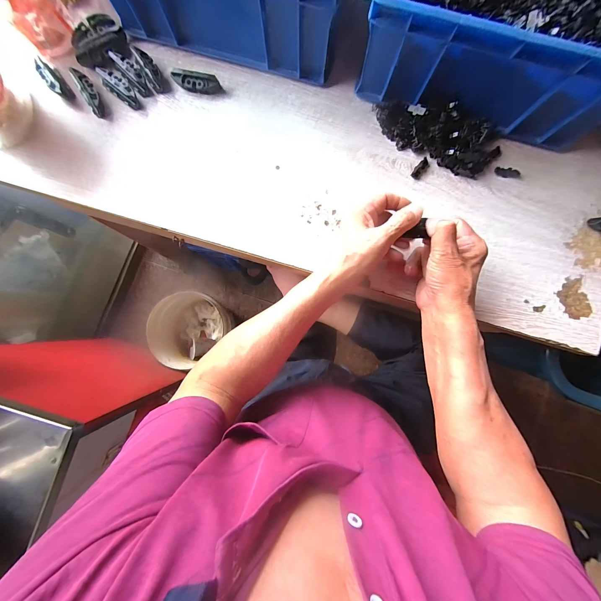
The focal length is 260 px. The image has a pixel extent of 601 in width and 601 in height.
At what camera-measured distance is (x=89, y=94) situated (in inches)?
14.82

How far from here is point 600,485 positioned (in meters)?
1.095

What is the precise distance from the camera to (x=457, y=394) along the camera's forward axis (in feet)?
0.924

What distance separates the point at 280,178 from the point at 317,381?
1.061 ft

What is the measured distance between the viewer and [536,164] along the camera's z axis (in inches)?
15.33

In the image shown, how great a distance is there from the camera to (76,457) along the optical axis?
0.458 meters

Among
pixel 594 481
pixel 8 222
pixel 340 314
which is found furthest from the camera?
pixel 594 481

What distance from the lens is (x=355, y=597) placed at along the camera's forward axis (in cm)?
15.5

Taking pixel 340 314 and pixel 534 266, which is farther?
pixel 340 314

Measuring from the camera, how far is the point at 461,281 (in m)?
0.280

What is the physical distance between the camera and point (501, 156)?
0.393m

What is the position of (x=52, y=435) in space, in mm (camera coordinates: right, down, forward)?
(-389, 212, 405)

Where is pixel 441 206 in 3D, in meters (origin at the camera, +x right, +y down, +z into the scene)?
(0.207, -0.138, 0.378)

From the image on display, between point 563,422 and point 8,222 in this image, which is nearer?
point 8,222

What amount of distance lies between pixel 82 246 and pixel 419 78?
1339 millimetres

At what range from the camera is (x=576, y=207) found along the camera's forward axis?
0.383 metres

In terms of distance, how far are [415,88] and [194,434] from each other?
51.7cm

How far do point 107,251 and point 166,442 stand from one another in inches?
48.97

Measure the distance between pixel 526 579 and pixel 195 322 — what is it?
3.413 ft

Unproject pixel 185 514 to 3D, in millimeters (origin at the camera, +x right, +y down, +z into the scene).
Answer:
(-81, 152, 183)

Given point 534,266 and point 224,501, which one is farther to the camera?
point 534,266

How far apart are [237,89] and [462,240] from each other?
0.399m

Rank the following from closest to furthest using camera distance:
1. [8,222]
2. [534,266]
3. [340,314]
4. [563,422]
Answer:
[534,266], [340,314], [8,222], [563,422]
